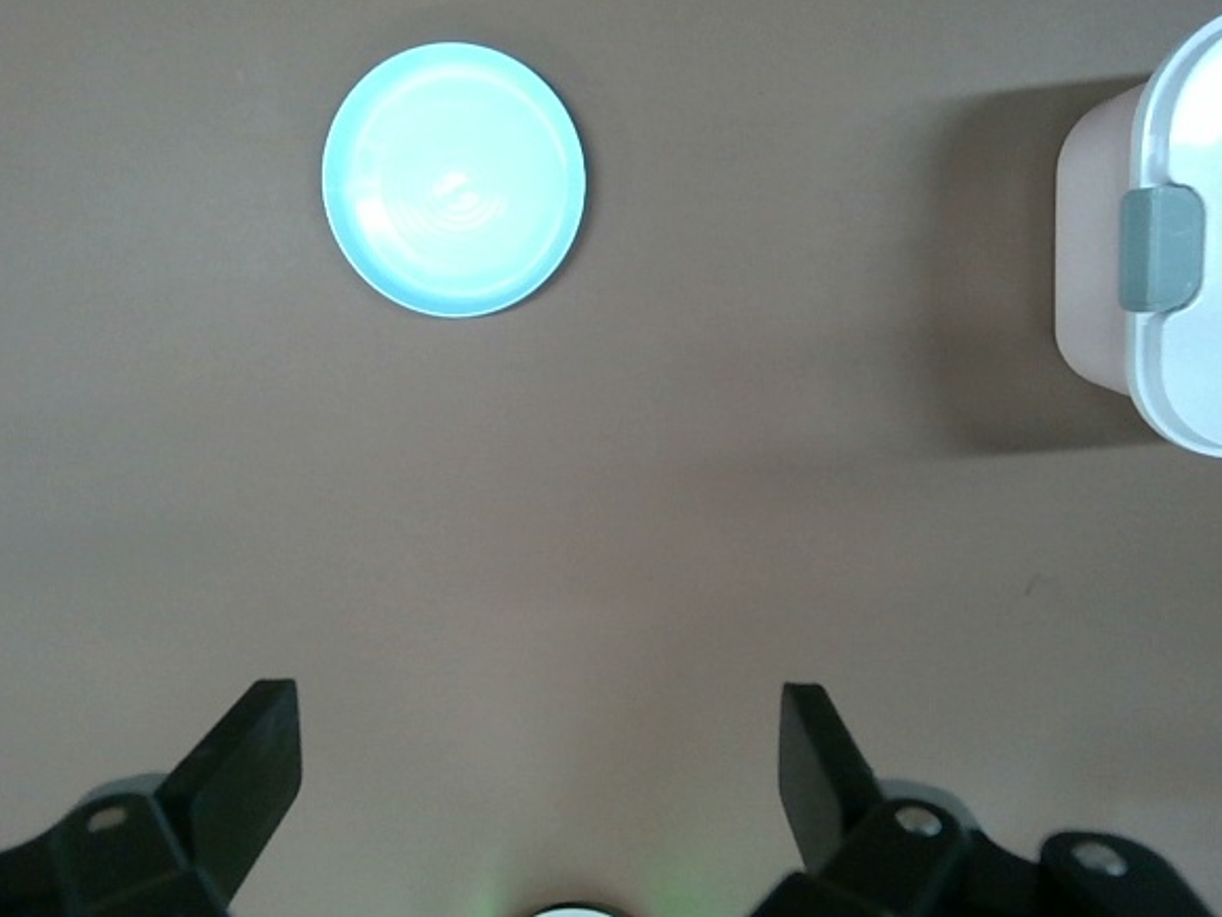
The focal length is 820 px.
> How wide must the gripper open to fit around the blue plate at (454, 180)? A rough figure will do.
7 inches
